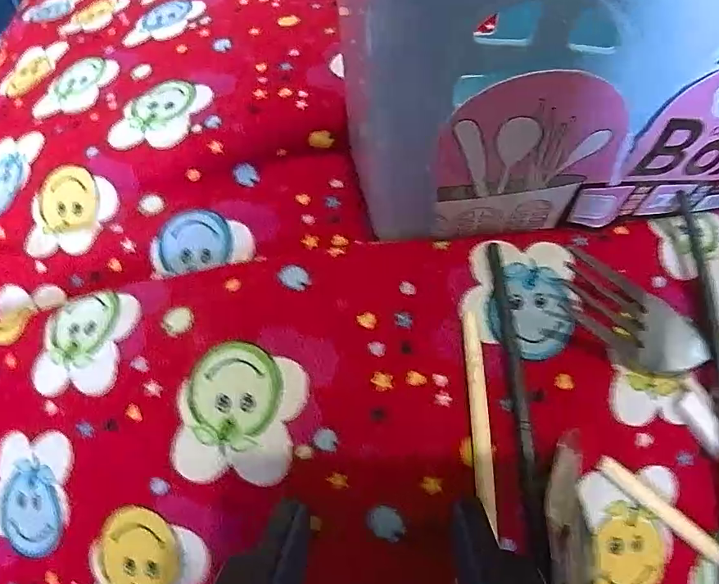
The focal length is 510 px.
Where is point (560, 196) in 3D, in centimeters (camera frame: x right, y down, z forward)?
(5.8, -2.9, 13.9)

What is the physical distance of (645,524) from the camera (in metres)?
0.11

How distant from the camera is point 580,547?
0.11 meters

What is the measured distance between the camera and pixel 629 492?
115 mm

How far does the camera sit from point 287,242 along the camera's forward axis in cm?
17.0

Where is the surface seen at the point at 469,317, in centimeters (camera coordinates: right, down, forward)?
(3.1, 0.7, 13.9)

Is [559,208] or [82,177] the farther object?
[82,177]

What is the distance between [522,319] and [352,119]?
82 millimetres

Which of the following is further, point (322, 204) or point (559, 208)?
point (322, 204)

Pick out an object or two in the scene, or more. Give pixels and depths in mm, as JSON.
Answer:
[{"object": "wooden chopstick", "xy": [481, 412], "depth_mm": 127}]

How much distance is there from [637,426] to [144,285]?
15.5 cm

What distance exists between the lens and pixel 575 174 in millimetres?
129

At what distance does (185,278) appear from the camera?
153mm

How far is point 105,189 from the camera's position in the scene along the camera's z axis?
170 millimetres

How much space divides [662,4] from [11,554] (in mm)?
217

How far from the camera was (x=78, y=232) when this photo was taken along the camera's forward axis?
0.545 feet

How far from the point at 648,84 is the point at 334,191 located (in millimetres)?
111

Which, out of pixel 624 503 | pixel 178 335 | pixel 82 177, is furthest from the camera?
pixel 82 177
